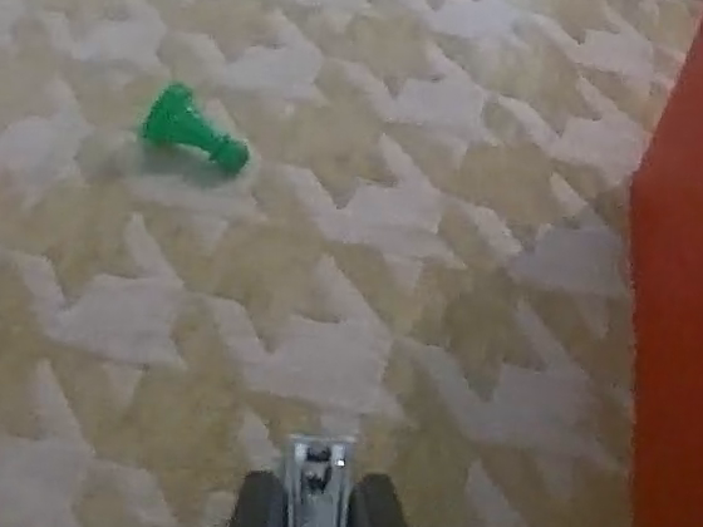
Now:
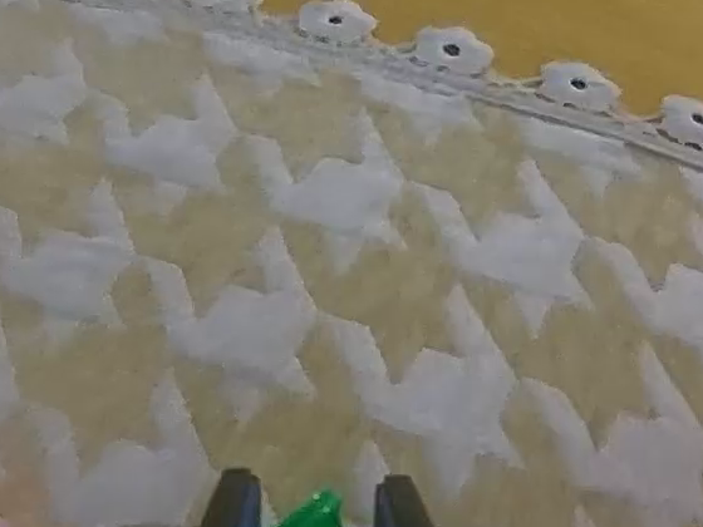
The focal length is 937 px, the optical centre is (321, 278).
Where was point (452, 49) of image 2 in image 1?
out of view
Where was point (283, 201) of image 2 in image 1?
out of view
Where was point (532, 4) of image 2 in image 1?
out of view
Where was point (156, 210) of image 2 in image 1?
out of view
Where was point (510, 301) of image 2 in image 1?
[318, 17]
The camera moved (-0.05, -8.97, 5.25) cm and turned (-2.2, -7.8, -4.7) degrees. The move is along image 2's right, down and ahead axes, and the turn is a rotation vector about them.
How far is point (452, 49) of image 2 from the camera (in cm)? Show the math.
In image 1: out of view, so can't triangulate
Estimated depth ≈ 25.4 cm
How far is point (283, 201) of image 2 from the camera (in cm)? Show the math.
In image 1: out of view, so can't triangulate
Estimated depth ≈ 22.3 cm
